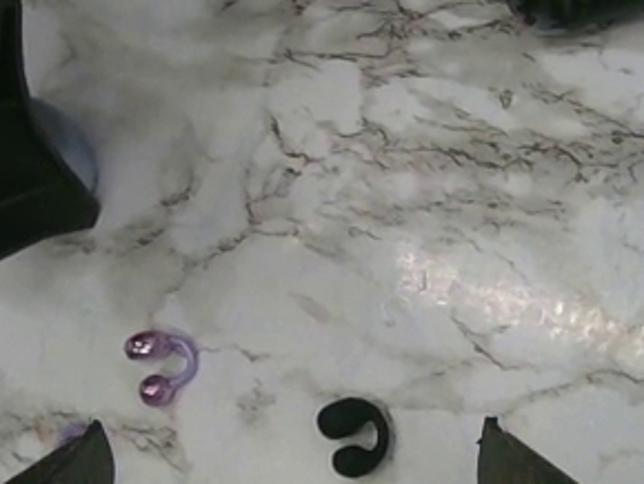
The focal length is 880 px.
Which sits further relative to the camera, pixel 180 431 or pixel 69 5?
pixel 69 5

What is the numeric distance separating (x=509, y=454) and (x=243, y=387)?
0.204 m

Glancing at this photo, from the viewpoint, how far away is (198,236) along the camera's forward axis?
35.2cm

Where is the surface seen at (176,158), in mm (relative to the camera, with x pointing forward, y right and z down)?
(367, -60, -34)

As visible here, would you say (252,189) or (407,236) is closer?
(407,236)

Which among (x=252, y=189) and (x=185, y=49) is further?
(x=185, y=49)

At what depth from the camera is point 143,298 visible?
1.171 ft

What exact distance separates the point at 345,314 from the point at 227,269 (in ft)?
0.181

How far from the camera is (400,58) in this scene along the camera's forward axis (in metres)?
0.330

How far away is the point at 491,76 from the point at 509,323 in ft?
0.289

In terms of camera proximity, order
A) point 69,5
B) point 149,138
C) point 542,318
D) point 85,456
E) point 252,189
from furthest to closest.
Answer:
1. point 69,5
2. point 149,138
3. point 252,189
4. point 542,318
5. point 85,456

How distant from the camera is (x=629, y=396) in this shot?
0.262 m

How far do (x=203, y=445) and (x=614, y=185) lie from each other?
174mm

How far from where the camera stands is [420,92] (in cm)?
32.3

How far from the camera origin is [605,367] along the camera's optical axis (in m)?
0.267

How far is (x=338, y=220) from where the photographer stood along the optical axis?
0.324 meters

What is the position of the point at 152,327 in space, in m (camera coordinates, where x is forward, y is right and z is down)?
(0.351, -0.068, 0.035)

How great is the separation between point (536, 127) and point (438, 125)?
0.035 meters

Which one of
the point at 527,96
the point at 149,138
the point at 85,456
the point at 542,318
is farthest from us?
the point at 149,138

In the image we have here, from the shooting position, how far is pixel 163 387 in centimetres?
33.2

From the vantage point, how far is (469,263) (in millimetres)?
297

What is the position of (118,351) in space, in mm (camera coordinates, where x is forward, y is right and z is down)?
(356, -83, 45)

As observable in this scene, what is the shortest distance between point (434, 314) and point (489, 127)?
6.7 cm
